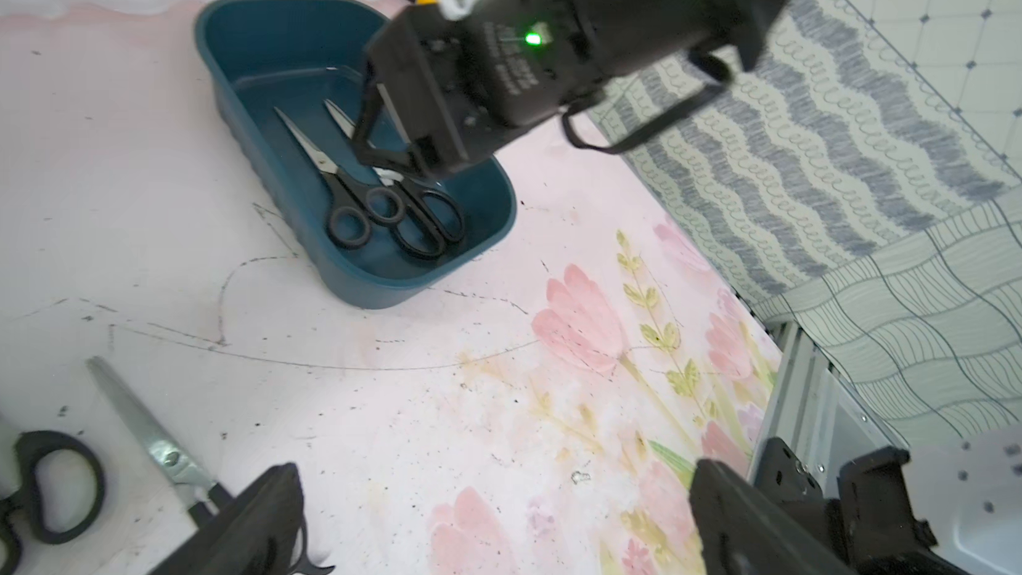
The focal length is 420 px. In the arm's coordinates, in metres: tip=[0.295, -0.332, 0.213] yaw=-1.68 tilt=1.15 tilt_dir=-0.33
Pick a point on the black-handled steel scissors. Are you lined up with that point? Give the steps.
Black-handled steel scissors: pixel (201, 492)
Going straight down, the gripper lands at: (350, 544)
Offset right in the picture ≈ -0.081 m
Offset up in the picture ≈ 0.019 m
Picture right, in the arm's axes = (cos(yaw), sin(yaw)) = (cos(-1.68), sin(-1.68)) = (-0.109, -0.994)
Picture up, in the arm's axes = (-sin(yaw), cos(yaw)) = (0.994, -0.109)
Move = offset right × picture right + offset up × picture up = -0.081 × (-0.109, -0.994) + 0.019 × (0.994, -0.109) = (0.028, 0.078) m
New position = tip + move = (0.295, -0.332) + (0.028, 0.078) = (0.323, -0.254) m
Length of the move = √(0.028² + 0.078²) = 0.083 m
Lined up (within 0.02 m)? 0.083 ≥ 0.02, so no
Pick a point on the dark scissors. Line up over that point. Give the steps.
Dark scissors: pixel (444, 233)
Going straight down, the gripper lands at: (350, 544)
Offset right in the picture ≈ 0.034 m
Offset up in the picture ≈ 0.209 m
Picture right, in the arm's axes = (cos(yaw), sin(yaw)) = (cos(-1.68), sin(-1.68)) = (-0.109, -0.994)
Picture up, in the arm's axes = (-sin(yaw), cos(yaw)) = (0.994, -0.109)
Move = offset right × picture right + offset up × picture up = 0.034 × (-0.109, -0.994) + 0.209 × (0.994, -0.109) = (0.204, -0.057) m
New position = tip + move = (0.295, -0.332) + (0.204, -0.057) = (0.499, -0.389) m
Length of the move = √(0.204² + (-0.057)²) = 0.212 m
Already lined up (within 0.02 m)? 0.212 ≥ 0.02, so no
